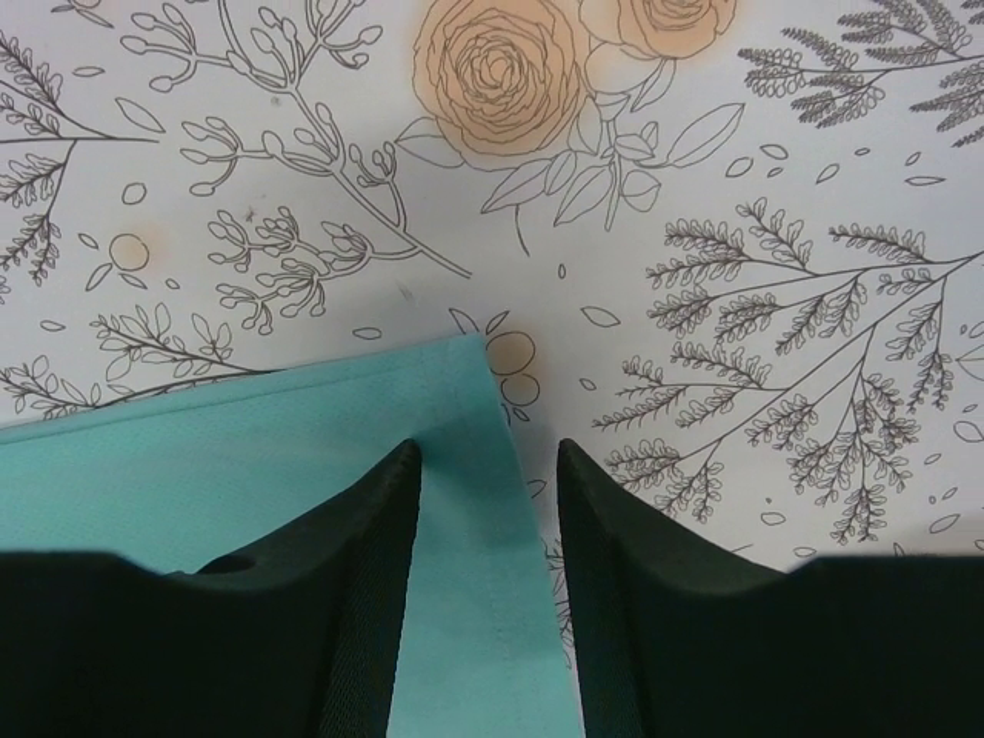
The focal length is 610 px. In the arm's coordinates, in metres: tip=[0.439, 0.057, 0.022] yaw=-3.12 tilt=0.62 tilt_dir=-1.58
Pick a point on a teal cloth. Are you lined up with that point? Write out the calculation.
Teal cloth: pixel (172, 480)
Spot straight below the gripper: (486, 440)
Offset right in the picture: about -0.084 m
Offset up in the picture: about -0.011 m
Picture right, in the arm's axes = (cos(yaw), sin(yaw)) = (cos(-3.12), sin(-3.12)) = (-1.000, -0.022)
Picture up, in the arm's axes = (-sin(yaw), cos(yaw)) = (0.022, -1.000)
Move = offset right * picture right + offset up * picture up = -0.084 * (-1.000, -0.022) + (-0.011) * (0.022, -1.000) = (0.084, 0.013) m
Goal = tip + move = (0.439, 0.057) + (0.084, 0.013) = (0.523, 0.070) m
Distance to move = sqrt(0.084^2 + 0.013^2) = 0.085 m
Lined up (within 0.02 m)? 0.085 >= 0.02, so no
